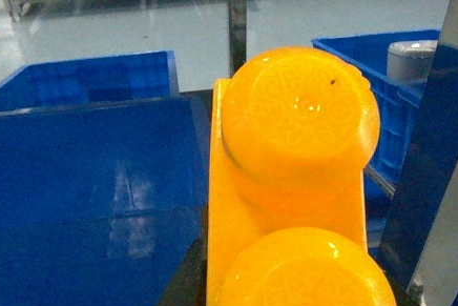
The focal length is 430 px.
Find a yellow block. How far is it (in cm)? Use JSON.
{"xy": [294, 246], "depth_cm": 6.7}
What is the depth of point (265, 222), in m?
0.077
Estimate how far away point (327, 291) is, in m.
0.065
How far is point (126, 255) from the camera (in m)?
0.533
